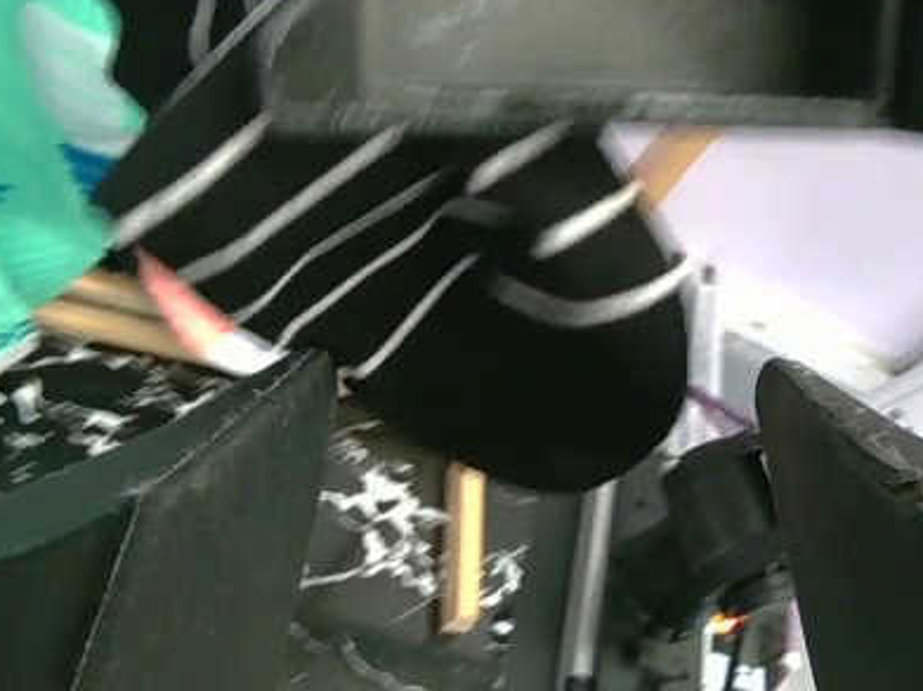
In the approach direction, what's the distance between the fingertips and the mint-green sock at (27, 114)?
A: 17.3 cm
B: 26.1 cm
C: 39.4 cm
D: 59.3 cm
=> A
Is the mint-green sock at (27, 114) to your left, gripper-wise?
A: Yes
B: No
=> A
